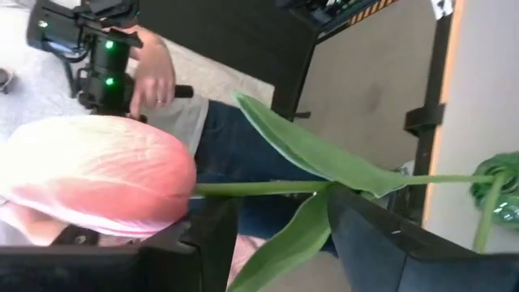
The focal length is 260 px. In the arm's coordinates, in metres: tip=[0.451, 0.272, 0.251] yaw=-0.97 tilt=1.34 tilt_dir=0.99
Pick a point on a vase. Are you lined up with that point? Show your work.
Vase: at (503, 182)
Going straight down, the gripper lands at: (285, 192)
Gap right in the image: about 0.034 m
Gap up in the image: about 0.052 m
Image right, in the arm's axes = (cos(yaw), sin(yaw)) = (cos(-0.97), sin(-0.97)) = (0.565, -0.825)
Image up, in the arm's axes = (-sin(yaw), cos(yaw)) = (0.825, 0.565)
Move = gap right * image right + gap up * image up = 0.034 * (0.565, -0.825) + 0.052 * (0.825, 0.565) = (0.062, 0.001) m
New position = tip + move = (0.451, 0.272) + (0.062, 0.001) = (0.513, 0.273) m
Length of the move = sqrt(0.062^2 + 0.001^2) = 0.062 m
Lined up (within 0.02 m)? 0.062 >= 0.02, so no
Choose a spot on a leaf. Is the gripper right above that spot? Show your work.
Leaf: at (284, 242)
Going straight down, the gripper lands at: (285, 192)
Gap right in the image: about -0.013 m
Gap up in the image: about -0.015 m
Image right, in the arm's axes = (cos(yaw), sin(yaw)) = (cos(-0.97), sin(-0.97)) = (0.565, -0.825)
Image up, in the arm's axes = (-sin(yaw), cos(yaw)) = (0.825, 0.565)
Move = gap right * image right + gap up * image up = -0.013 * (0.565, -0.825) + (-0.015) * (0.825, 0.565) = (-0.020, 0.002) m
New position = tip + move = (0.451, 0.272) + (-0.020, 0.002) = (0.431, 0.274) m
Length of the move = sqrt((-0.020)^2 + 0.002^2) = 0.02010 m
Lined up (within 0.02 m)? 0.02010 >= 0.02, so no
